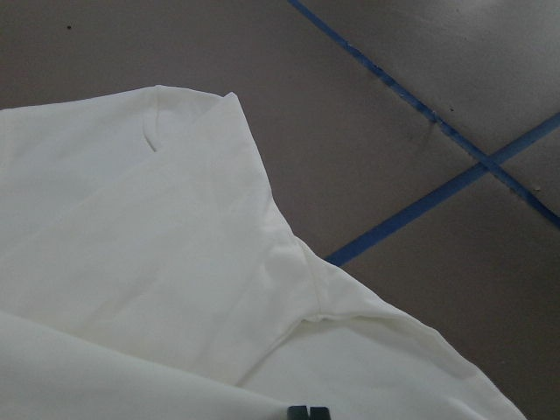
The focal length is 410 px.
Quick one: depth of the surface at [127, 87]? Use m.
0.366 meters
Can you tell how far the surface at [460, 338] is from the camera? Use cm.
26.0 centimeters
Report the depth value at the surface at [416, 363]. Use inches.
9.4 inches
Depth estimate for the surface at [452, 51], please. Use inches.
17.0 inches
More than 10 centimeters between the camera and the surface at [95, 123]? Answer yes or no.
Yes
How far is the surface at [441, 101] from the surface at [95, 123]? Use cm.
31.7 centimeters
